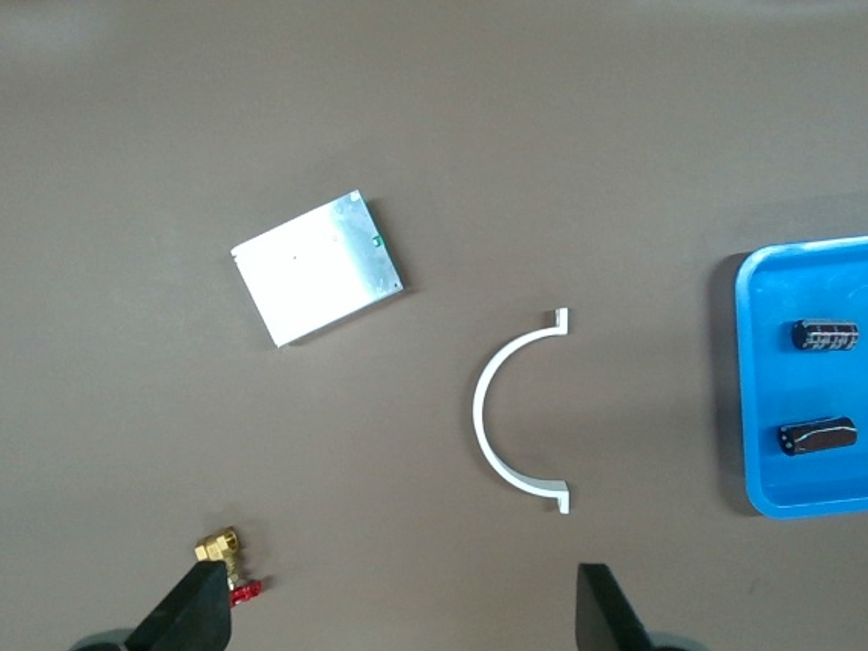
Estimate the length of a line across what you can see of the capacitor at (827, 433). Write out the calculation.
Actual size ≈ 7.0 cm
Opposite edges: (780, 442), (855, 428)
Size in the image = √((855 − 780)² + (442 − 428)²) = 76 px
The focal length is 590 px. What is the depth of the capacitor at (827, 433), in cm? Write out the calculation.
Depth = focal length × actual size / size in the image = 590 × 7.0 / 76 = 54.3 cm
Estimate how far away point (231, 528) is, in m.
0.60
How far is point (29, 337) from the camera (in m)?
0.58
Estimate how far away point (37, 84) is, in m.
0.56
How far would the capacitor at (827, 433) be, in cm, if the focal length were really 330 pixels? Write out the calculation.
Depth = focal length × actual size / size in the image = 330 × 7.0 / 76 = 30.4 cm
